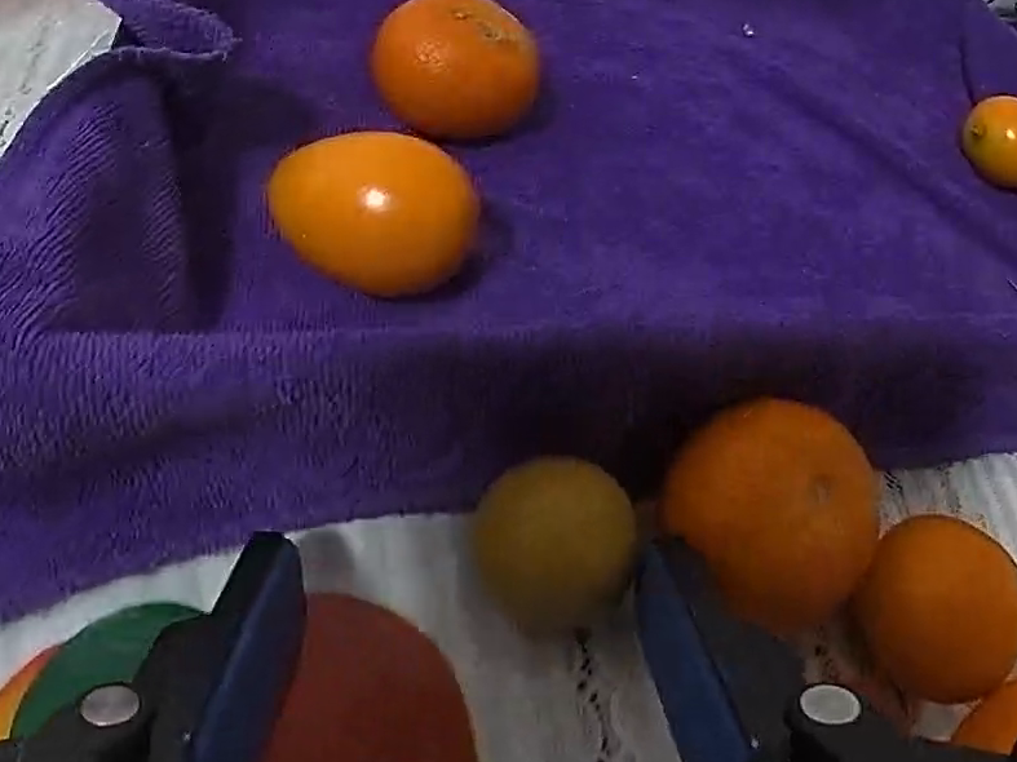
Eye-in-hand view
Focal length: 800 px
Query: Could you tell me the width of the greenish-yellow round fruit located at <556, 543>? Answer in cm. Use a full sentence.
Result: The greenish-yellow round fruit located at <556, 543> has a width of 2.6 centimetres.
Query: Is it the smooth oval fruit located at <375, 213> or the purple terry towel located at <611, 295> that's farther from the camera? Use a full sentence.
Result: Seen from the camera, of the smooth oval fruit located at <375, 213> and the purple terry towel located at <611, 295> the further one is the purple terry towel.
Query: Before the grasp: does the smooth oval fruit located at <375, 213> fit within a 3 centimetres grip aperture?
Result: No
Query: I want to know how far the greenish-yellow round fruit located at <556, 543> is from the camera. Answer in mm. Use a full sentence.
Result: Along the camera's viewing axis, the greenish-yellow round fruit located at <556, 543> is 113 millimetres out.
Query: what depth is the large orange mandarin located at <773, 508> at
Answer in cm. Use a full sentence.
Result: The range from the camera to the large orange mandarin located at <773, 508> is 11.2 centimetres.
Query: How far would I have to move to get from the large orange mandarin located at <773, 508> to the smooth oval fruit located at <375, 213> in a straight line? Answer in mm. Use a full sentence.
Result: The smooth oval fruit located at <375, 213> lies at a distance from the large orange mandarin located at <773, 508> of about 84 millimetres.
